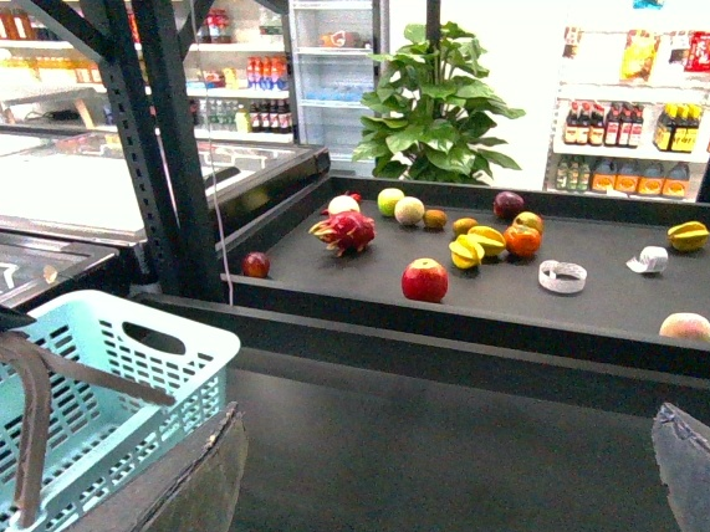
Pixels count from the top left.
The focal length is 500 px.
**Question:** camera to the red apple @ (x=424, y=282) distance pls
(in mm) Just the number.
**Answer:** 984

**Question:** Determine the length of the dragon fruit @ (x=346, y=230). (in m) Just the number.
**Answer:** 0.142

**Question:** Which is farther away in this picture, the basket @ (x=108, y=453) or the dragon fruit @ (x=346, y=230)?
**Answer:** dragon fruit

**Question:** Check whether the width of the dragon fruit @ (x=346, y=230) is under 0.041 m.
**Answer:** No

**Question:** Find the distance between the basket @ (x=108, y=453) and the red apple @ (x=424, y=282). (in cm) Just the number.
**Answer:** 65.9

